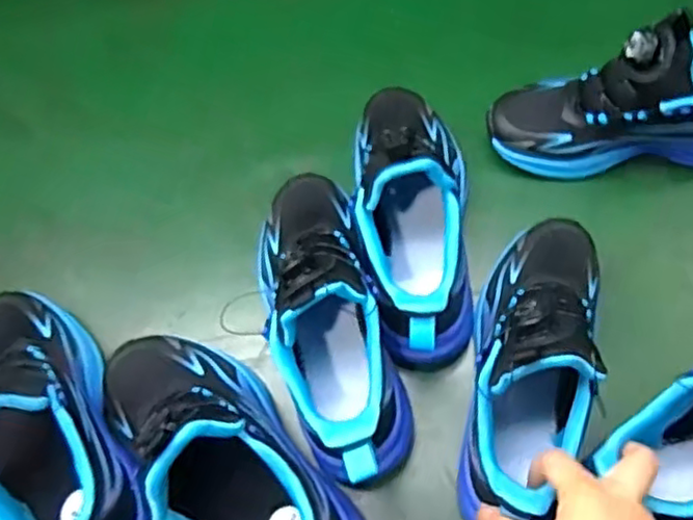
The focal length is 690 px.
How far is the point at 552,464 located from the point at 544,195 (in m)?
0.276

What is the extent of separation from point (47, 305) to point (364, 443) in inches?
11.37

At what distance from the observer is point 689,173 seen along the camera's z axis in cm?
56.8

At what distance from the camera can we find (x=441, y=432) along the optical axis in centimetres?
51.8

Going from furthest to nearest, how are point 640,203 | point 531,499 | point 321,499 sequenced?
point 640,203 → point 321,499 → point 531,499

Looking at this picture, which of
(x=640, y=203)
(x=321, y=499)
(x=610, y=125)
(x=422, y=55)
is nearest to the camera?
(x=321, y=499)

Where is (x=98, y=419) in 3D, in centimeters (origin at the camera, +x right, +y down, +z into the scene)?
(-16.3, 10.4, 49.3)

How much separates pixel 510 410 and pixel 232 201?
299mm

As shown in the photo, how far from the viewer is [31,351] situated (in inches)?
20.09

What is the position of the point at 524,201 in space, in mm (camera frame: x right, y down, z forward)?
(160, -53, 599)

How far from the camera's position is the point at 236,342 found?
574mm

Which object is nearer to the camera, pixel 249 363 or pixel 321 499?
pixel 321 499

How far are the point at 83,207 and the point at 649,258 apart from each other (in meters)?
0.497

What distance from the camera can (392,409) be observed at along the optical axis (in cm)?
48.5

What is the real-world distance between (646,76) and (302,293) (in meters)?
0.299

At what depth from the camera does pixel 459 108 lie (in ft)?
2.033

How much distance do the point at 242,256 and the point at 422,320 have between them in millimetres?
207

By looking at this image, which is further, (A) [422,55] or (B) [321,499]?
(A) [422,55]

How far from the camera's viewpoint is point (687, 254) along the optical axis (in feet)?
1.827

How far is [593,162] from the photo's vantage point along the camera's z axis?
557 millimetres

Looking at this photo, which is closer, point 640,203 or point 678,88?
point 678,88

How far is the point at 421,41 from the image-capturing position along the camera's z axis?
2.255 feet

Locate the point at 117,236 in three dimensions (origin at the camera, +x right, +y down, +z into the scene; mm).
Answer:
(-196, -23, 618)
